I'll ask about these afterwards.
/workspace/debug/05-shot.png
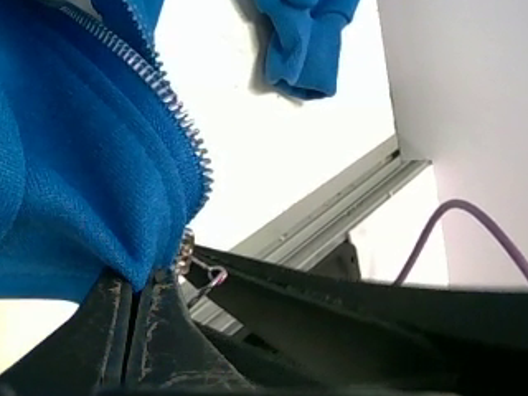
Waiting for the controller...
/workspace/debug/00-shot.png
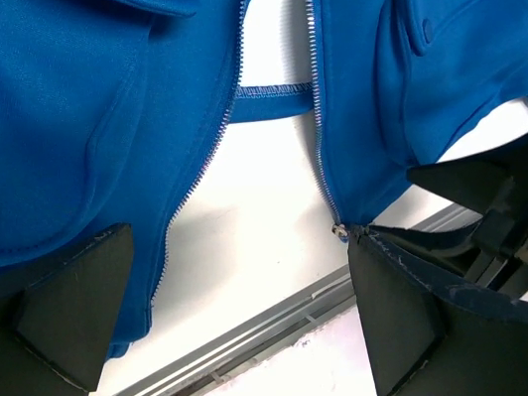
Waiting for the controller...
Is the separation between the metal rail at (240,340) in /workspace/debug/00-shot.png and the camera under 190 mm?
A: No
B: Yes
A

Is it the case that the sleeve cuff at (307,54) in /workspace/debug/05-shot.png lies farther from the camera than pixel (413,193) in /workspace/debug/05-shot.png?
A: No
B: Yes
A

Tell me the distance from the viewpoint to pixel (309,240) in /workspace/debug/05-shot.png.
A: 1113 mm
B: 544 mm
B

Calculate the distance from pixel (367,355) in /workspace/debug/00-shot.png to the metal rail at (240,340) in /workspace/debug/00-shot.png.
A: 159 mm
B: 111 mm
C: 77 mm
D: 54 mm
A

